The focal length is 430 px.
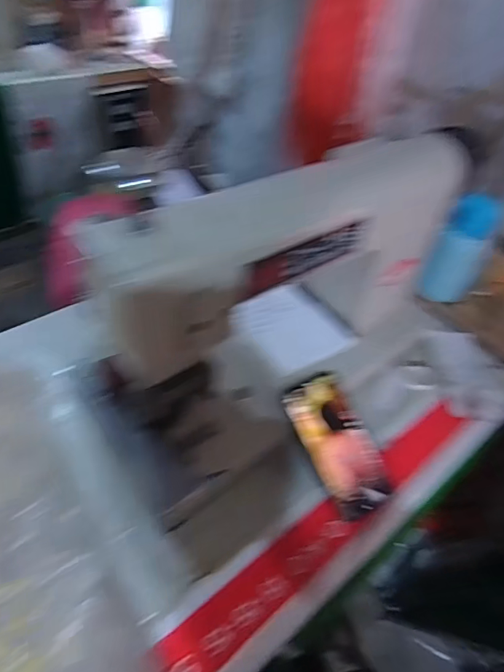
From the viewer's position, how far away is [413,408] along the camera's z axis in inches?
24.54

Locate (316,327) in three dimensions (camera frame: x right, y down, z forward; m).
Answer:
(0.096, -0.012, 0.647)

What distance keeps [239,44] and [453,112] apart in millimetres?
786

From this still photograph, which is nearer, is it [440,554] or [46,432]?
[46,432]

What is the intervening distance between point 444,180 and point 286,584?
52.4 cm

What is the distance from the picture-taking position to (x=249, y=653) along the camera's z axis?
40.3cm

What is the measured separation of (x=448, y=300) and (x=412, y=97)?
0.55m

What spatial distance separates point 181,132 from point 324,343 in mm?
1442

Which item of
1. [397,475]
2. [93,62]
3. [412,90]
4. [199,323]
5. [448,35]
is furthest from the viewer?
[93,62]

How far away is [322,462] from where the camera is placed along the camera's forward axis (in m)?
0.50

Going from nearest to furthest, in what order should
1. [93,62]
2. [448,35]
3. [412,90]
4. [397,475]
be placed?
1. [397,475]
2. [448,35]
3. [412,90]
4. [93,62]

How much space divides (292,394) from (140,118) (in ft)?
5.26

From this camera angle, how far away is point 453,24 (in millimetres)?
857

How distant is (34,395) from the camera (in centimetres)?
54.7

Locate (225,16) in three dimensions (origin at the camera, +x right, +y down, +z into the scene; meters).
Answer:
(-0.081, -0.994, 1.337)

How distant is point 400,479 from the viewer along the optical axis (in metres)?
0.61

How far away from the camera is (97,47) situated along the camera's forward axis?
1.53m

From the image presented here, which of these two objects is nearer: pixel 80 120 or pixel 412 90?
pixel 412 90

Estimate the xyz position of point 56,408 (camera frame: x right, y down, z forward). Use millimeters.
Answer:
(-248, 92, 546)

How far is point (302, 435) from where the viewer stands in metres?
0.51

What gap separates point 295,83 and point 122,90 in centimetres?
82.0

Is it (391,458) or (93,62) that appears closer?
(391,458)

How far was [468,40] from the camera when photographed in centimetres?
85.1
